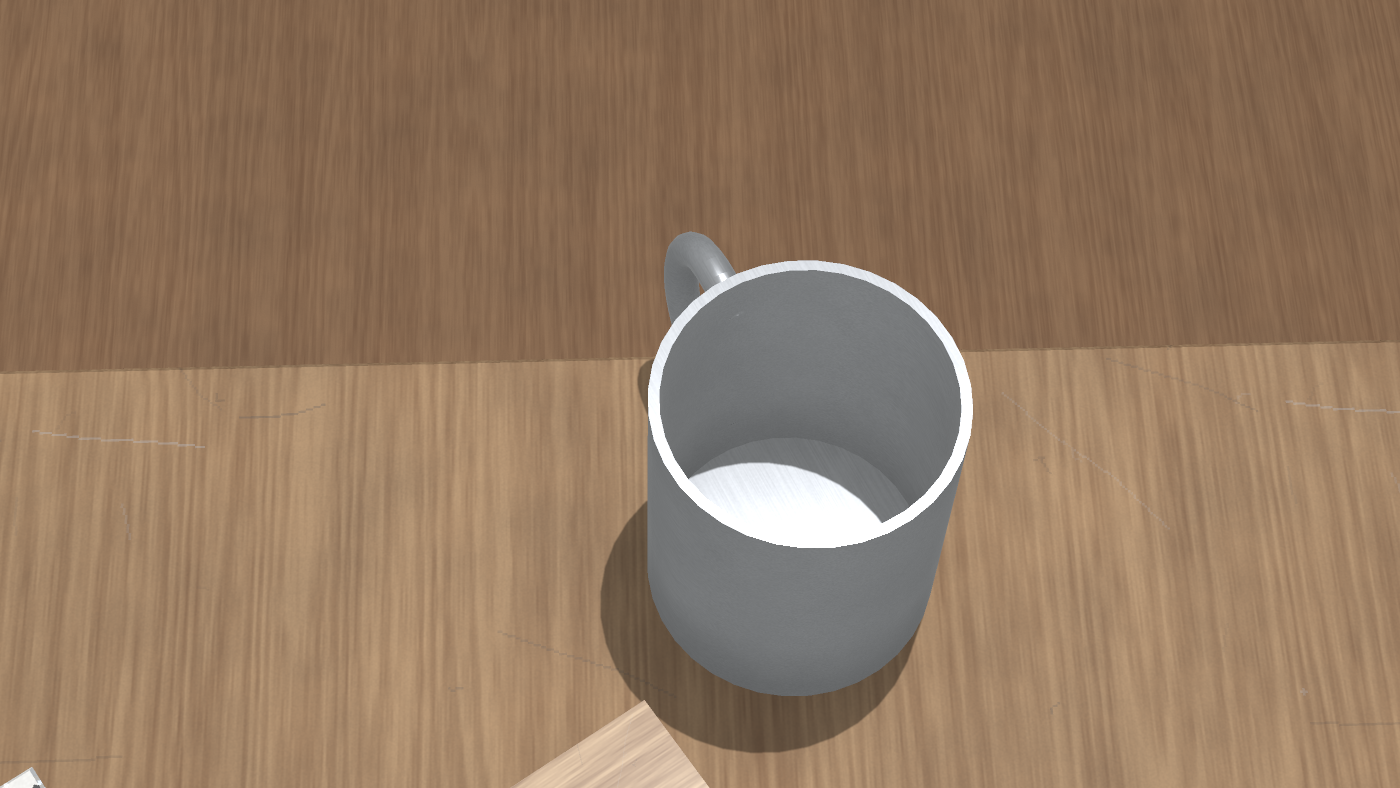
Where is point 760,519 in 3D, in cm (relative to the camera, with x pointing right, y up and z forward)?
(1.8, -3.7, 74.5)

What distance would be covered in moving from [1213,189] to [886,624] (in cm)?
112.1

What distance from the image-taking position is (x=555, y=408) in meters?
0.77

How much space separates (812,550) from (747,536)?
1.7 centimetres

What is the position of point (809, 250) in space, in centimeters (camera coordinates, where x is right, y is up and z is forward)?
(7.5, 9.8, 172.5)

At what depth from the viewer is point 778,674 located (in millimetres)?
710

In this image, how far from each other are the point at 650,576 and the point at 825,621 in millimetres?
73

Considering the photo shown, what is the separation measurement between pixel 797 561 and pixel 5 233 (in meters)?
1.20

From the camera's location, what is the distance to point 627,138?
176.5 cm

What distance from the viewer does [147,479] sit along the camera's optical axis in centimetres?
75.2

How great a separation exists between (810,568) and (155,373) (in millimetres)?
236

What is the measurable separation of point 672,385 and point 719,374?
31 millimetres

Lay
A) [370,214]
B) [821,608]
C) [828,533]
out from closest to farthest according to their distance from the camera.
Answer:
[821,608]
[828,533]
[370,214]

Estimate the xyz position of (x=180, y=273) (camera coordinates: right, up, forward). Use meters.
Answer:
(-0.352, 0.082, 1.707)

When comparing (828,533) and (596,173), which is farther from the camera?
(596,173)

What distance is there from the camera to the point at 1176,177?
1759 millimetres

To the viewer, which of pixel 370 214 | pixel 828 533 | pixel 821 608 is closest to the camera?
pixel 821 608

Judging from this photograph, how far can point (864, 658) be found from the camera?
71.1 cm

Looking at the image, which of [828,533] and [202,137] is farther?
[202,137]

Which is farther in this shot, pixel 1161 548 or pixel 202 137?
pixel 202 137

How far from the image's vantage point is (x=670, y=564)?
69.0cm

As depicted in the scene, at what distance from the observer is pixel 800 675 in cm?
71.0

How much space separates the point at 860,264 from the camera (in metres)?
1.72
